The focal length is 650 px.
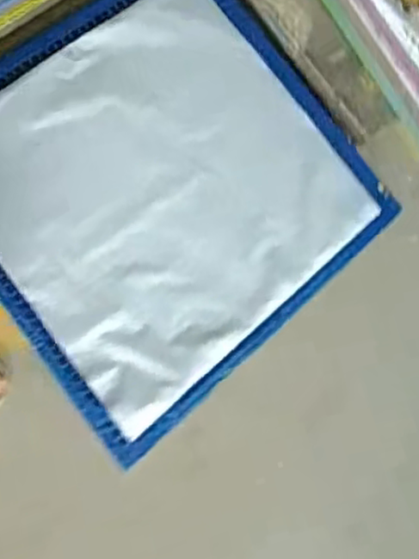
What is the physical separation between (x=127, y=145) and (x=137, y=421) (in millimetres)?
417

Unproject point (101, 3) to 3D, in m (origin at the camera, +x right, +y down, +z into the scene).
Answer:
(-0.189, -0.473, 1.040)

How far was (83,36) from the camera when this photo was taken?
101.4 centimetres

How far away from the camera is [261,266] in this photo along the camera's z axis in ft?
3.485

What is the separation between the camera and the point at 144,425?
1.026 m

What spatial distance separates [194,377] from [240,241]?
0.219 m

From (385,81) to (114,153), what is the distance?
18.91 inches

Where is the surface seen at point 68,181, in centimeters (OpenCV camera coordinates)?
(-22.6, -15.9, 102.6)

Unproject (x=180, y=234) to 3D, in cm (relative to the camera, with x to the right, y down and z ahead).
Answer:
(-4.7, -7.8, 104.6)

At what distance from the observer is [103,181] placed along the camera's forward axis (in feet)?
3.392

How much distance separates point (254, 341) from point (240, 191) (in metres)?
0.240

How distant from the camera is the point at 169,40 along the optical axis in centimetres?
104.1

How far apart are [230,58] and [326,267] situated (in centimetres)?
39.5

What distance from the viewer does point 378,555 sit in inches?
61.65

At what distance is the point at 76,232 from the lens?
3.364ft

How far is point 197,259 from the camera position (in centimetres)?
104.9

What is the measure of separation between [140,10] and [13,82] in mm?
242

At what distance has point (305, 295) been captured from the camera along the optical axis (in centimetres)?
110.1
